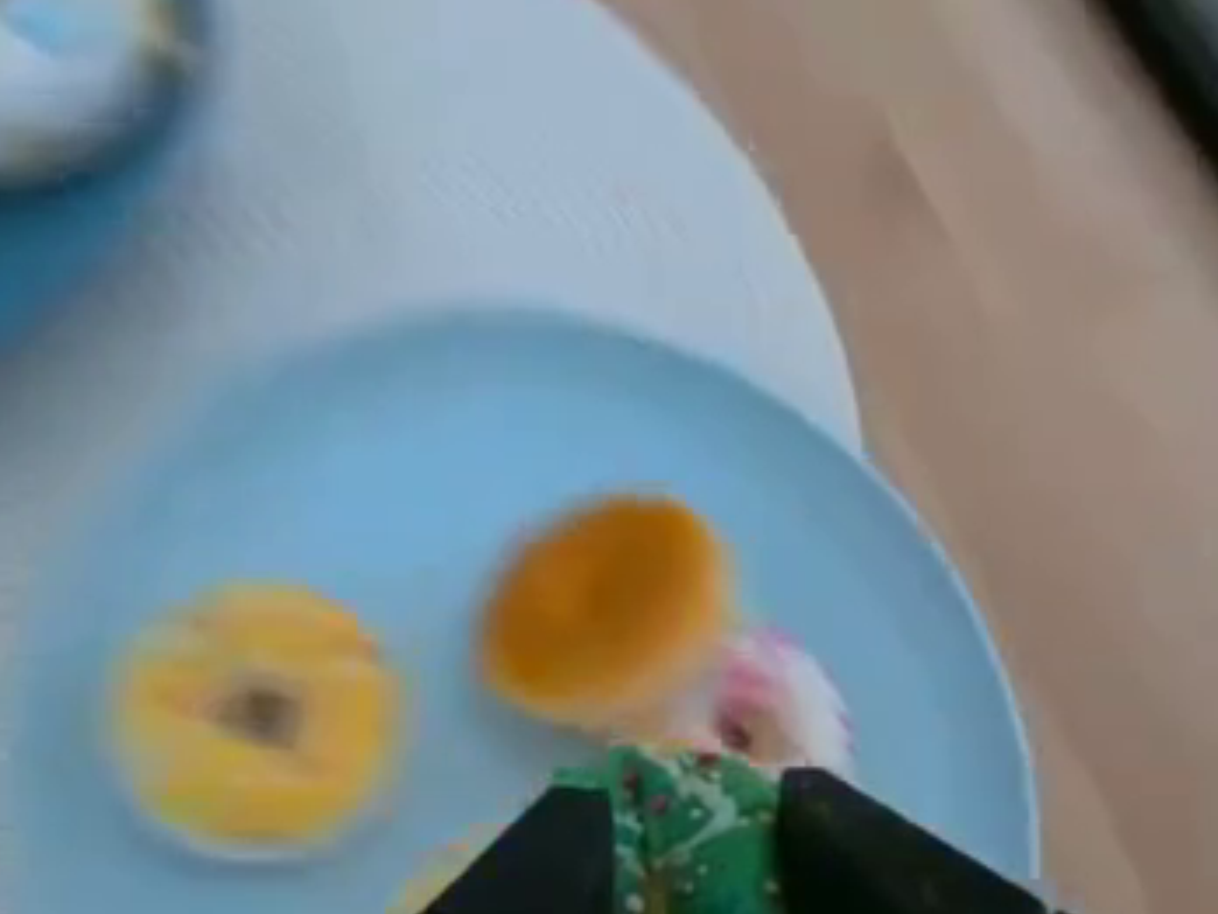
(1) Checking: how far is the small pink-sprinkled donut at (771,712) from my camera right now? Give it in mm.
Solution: 206 mm
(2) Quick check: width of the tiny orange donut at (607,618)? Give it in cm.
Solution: 4.5 cm
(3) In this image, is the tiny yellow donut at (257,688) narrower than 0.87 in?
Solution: nope
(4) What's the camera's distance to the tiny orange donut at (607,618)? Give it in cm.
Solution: 21.4 cm
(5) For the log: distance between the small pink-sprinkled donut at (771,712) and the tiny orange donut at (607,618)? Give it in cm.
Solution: 3.5 cm
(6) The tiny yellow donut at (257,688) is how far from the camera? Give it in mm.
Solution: 195 mm
